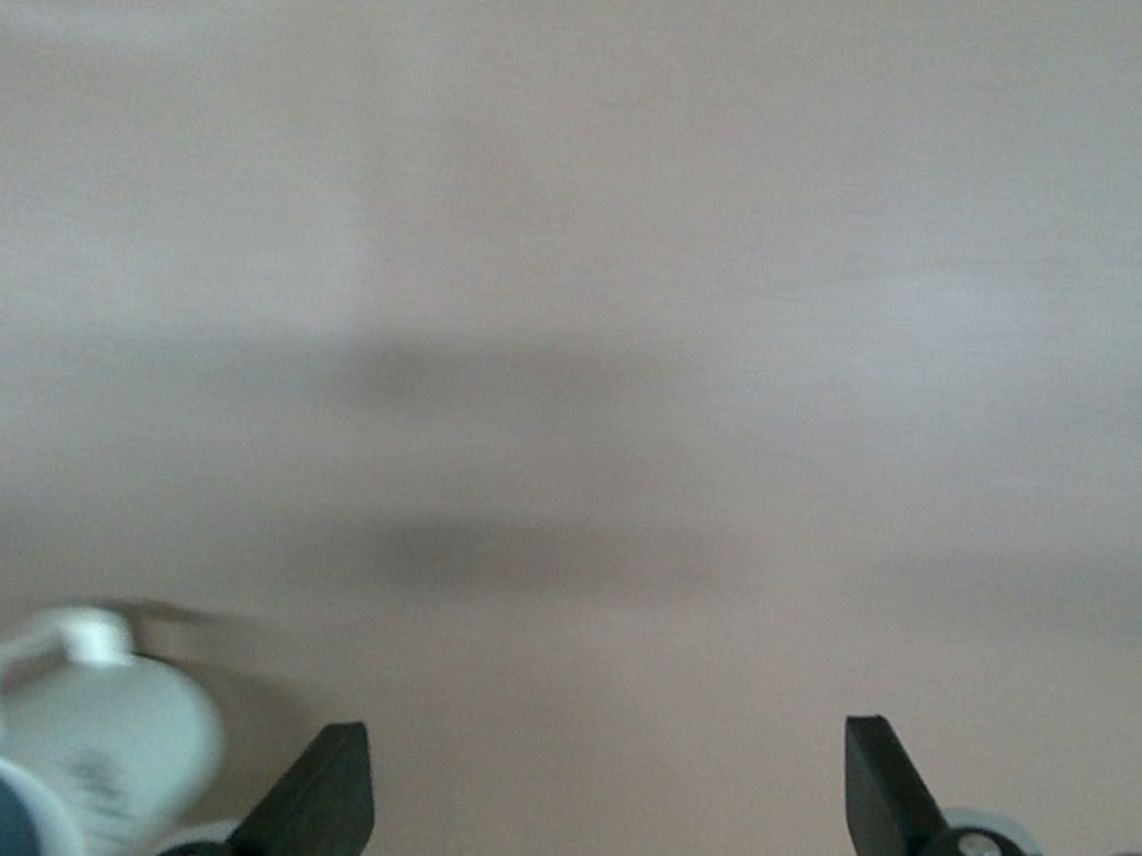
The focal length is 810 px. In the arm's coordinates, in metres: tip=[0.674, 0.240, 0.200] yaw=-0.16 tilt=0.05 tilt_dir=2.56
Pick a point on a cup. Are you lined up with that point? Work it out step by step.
Cup: at (109, 742)
Where the gripper would land: (656, 527)
Gap right in the image ~ -0.211 m
Gap up in the image ~ -0.069 m
Image right, in the arm's axes = (cos(yaw), sin(yaw)) = (cos(-0.16), sin(-0.16)) = (0.987, -0.159)
Image up, in the arm's axes = (-sin(yaw), cos(yaw)) = (0.159, 0.987)
Move = gap right * image right + gap up * image up = -0.211 * (0.987, -0.159) + (-0.069) * (0.159, 0.987) = (-0.219, -0.035) m
Goal = tip + move = (0.674, 0.240) + (-0.219, -0.035) = (0.455, 0.205) m
Distance to move = sqrt((-0.219)**2 + (-0.035)**2) = 0.222 m
Lined up (within 0.02 m)? 0.222 >= 0.02, so no
